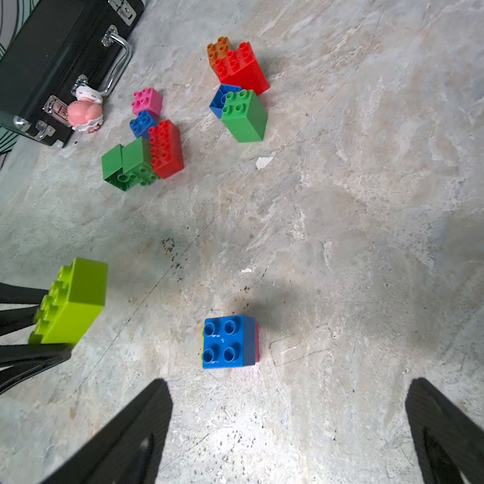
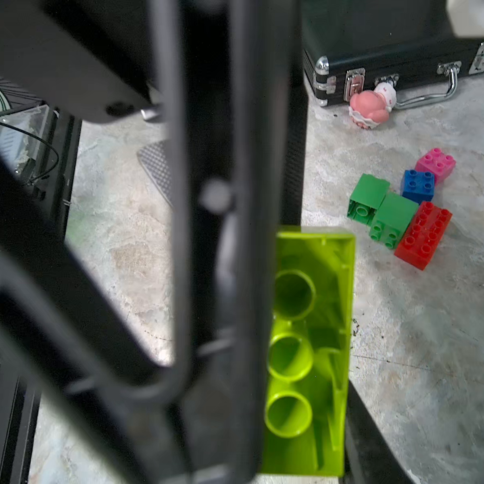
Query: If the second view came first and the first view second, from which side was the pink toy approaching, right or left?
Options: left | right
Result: right
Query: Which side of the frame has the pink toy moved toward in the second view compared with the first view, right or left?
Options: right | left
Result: right
